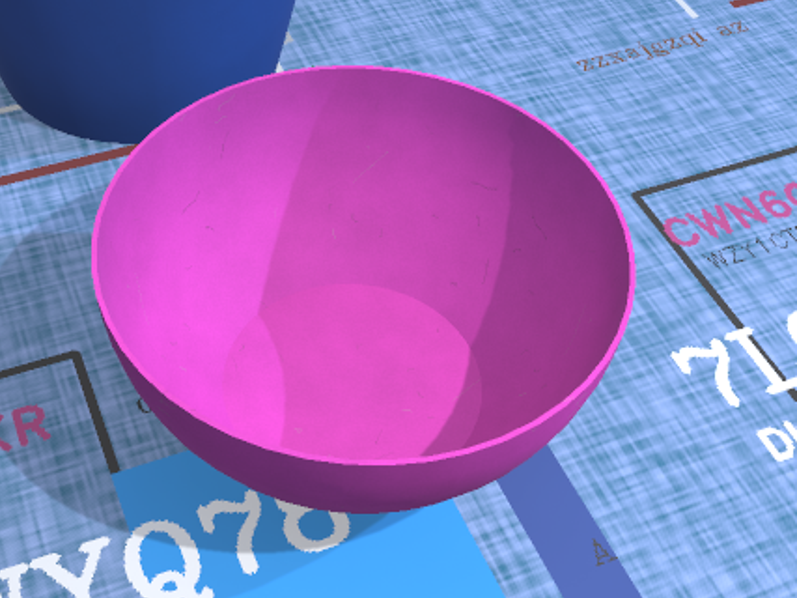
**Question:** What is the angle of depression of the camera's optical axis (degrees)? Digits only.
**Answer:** 49

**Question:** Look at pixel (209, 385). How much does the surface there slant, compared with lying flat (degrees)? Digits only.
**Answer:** 47

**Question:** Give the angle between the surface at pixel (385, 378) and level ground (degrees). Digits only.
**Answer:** 0

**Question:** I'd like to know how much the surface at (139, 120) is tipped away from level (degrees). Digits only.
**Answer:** 77

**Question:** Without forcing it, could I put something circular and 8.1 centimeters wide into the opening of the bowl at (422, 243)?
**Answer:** Yes.

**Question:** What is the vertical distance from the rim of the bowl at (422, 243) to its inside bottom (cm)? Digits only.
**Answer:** 6.9

